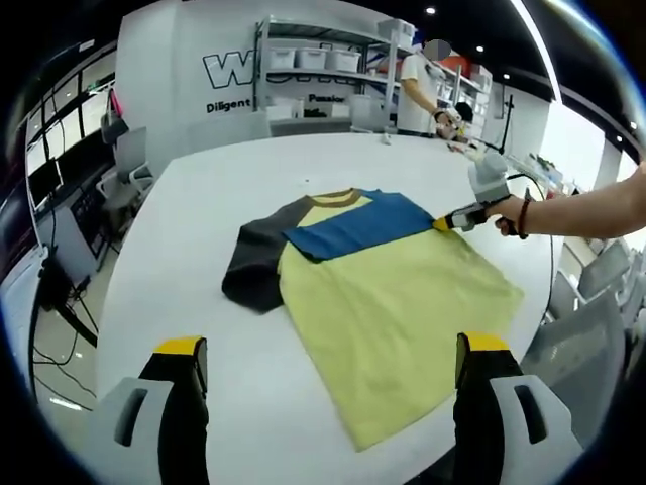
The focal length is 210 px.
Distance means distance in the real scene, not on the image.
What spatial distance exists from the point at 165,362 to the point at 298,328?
0.177 metres

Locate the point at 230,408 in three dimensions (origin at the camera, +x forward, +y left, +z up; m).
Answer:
(0.148, 0.097, -0.165)

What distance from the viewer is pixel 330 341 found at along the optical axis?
217 mm

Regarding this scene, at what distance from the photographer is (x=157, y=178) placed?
6.134ft

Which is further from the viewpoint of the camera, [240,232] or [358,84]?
[358,84]

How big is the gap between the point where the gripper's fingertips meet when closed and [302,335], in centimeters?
11.4

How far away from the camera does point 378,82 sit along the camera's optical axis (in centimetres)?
226.1

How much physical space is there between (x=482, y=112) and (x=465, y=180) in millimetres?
4582

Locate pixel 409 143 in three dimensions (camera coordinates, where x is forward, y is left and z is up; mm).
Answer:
(1068, -464, 558)

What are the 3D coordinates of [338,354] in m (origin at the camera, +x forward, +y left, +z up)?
(0.205, -0.011, -0.119)

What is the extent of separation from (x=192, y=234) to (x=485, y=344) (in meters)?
0.441

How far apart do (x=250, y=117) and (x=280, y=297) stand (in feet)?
3.522

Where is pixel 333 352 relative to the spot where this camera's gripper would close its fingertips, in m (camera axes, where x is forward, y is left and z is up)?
(0.083, -0.009, -0.067)

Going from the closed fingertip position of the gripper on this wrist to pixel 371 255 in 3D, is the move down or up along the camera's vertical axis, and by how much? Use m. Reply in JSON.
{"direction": "up", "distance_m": 0.030}

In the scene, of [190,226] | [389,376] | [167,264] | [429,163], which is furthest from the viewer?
[429,163]

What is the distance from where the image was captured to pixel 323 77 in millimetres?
2207

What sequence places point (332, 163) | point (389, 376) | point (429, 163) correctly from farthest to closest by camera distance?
point (429, 163)
point (332, 163)
point (389, 376)

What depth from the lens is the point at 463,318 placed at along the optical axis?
23.6cm

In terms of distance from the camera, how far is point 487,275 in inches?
11.79

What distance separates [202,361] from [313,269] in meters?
0.220

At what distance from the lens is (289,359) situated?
201mm

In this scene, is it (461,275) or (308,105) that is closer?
(461,275)

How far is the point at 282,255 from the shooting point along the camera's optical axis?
12.23 inches

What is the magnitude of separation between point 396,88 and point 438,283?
3.368 m

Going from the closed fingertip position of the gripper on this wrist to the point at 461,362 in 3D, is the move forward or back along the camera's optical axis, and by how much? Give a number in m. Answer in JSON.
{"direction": "back", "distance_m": 0.049}

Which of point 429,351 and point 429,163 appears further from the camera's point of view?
point 429,163

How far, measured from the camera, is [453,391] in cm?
16.2
